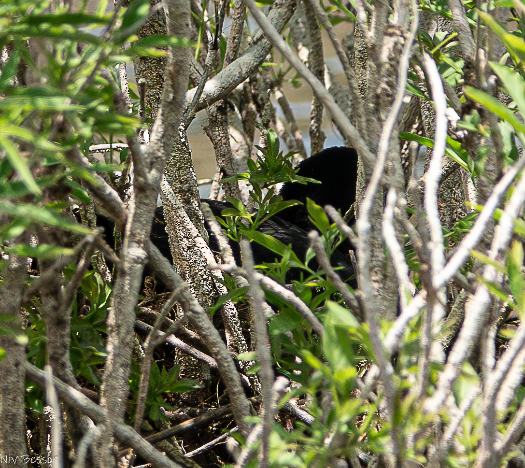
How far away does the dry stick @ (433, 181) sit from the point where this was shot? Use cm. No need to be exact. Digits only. 105
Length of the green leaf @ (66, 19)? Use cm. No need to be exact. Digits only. 10
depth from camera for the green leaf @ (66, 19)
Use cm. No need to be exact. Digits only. 105
